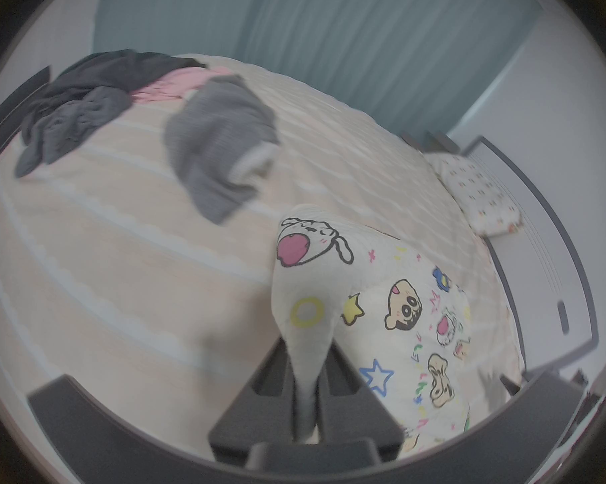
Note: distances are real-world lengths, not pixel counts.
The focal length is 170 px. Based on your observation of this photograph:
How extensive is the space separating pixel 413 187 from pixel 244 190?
0.510m

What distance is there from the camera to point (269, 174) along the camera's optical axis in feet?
0.707

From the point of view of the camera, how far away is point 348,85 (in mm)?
931

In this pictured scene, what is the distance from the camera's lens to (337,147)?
36.4 cm

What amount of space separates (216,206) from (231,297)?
87mm

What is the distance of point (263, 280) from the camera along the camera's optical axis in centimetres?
14.6

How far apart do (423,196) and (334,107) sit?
55.4 centimetres

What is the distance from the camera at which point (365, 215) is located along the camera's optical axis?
252 mm

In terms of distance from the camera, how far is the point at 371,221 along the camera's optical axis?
25.0 cm

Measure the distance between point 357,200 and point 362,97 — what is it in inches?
50.12

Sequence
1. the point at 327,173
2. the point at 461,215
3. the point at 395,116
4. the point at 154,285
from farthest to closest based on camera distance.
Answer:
the point at 395,116
the point at 461,215
the point at 327,173
the point at 154,285

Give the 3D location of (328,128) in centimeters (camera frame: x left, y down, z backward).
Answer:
(-7.0, -31.0, -41.6)

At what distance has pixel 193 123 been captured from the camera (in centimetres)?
12.1

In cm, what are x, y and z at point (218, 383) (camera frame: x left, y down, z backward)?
(5.9, 9.9, -9.3)

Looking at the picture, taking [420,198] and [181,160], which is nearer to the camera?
[181,160]

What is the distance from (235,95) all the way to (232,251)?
0.548 feet

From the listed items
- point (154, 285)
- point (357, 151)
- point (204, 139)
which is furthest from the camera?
point (357, 151)

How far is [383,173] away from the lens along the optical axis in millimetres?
397

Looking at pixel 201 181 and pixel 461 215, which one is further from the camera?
pixel 461 215

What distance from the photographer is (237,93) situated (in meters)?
0.146

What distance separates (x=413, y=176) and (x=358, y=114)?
54.0 cm

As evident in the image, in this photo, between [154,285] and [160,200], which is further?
[160,200]

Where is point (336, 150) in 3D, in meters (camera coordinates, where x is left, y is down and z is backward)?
(-0.075, -0.203, -0.352)
